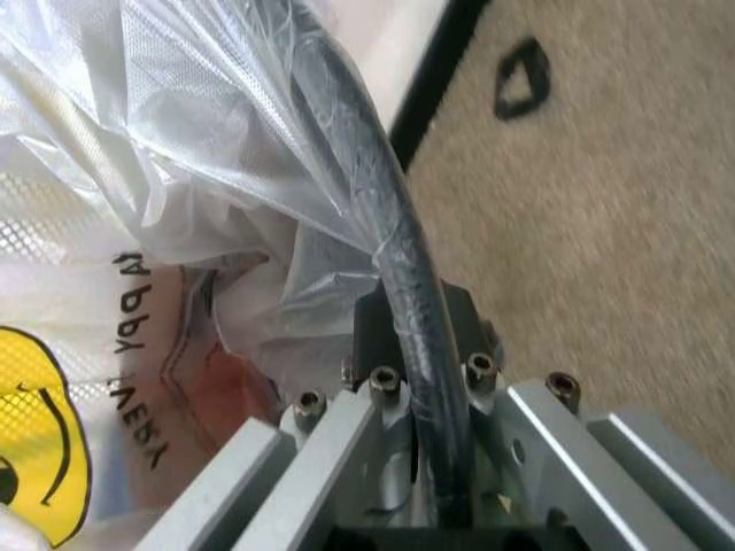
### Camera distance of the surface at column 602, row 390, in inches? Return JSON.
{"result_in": 12.0}

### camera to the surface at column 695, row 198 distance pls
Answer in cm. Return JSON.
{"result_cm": 26.8}

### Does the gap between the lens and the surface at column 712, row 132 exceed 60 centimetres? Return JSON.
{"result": false}

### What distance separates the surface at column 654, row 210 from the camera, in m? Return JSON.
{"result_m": 0.288}

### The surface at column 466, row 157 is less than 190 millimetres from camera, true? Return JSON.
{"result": false}

